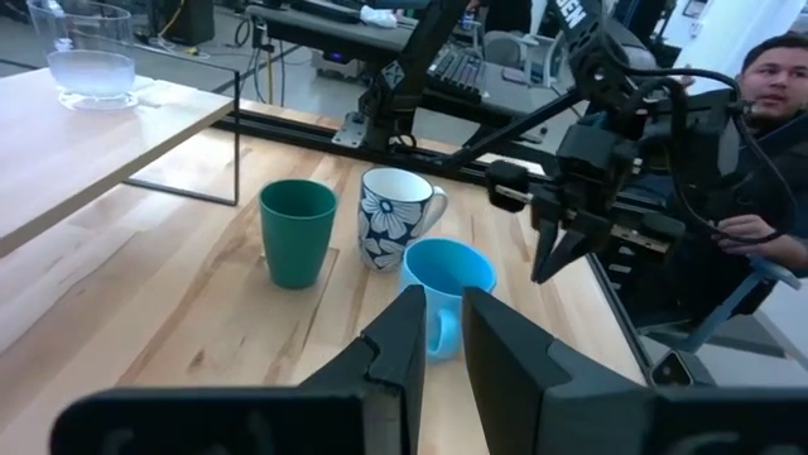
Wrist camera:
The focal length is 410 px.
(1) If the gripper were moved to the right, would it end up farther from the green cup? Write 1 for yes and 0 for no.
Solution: 1
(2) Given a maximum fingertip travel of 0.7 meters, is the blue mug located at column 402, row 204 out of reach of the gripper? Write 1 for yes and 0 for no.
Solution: 0
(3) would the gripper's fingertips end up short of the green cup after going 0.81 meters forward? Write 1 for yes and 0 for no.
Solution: 0
